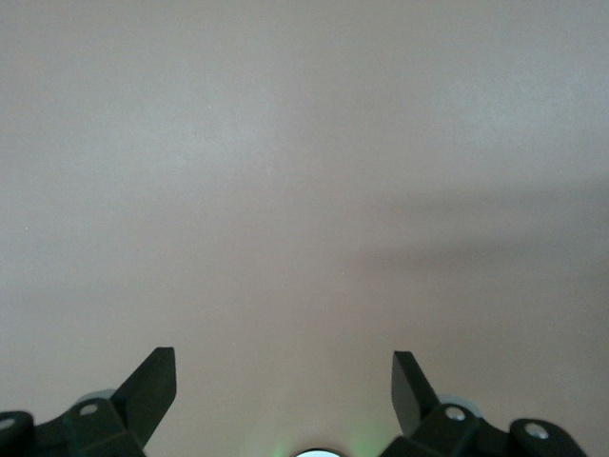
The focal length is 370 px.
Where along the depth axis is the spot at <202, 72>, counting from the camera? 57.0 centimeters
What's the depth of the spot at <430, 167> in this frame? 58.1 centimeters
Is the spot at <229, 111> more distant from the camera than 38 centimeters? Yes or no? Yes
